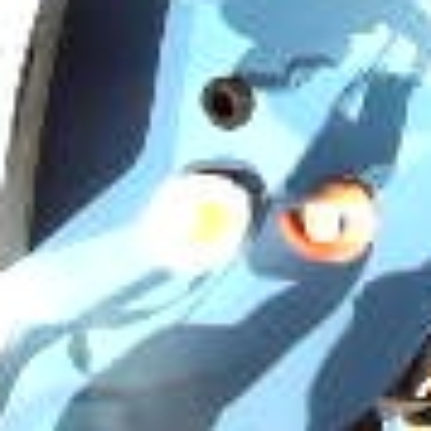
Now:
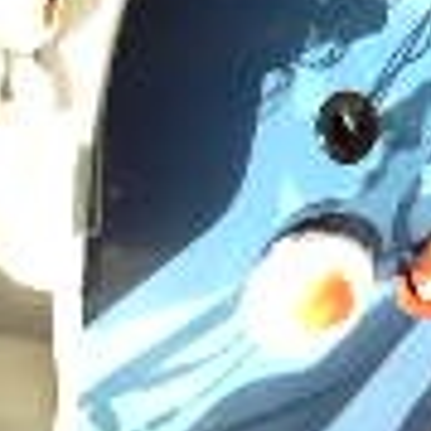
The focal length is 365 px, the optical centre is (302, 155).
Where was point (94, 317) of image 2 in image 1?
[39, 244]
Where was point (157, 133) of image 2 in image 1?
[84, 110]
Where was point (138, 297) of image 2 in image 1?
[70, 229]
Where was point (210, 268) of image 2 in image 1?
[124, 208]
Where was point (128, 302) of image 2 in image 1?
[63, 233]
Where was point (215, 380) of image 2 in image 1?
[134, 306]
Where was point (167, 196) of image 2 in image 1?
[91, 153]
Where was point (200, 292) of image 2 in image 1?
[117, 227]
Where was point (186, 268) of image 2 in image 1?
[106, 207]
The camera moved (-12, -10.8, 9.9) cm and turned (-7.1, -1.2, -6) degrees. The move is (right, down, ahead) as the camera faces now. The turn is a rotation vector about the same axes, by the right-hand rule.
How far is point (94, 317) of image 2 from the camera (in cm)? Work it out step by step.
Same point in image 1: (39, 244)
Lens distortion: too large to triangulate
Estimated depth ≈ 25.8 cm
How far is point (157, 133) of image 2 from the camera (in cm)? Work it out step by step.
Same point in image 1: (84, 110)
Lens distortion: too large to triangulate
Estimated depth ≈ 27.9 cm
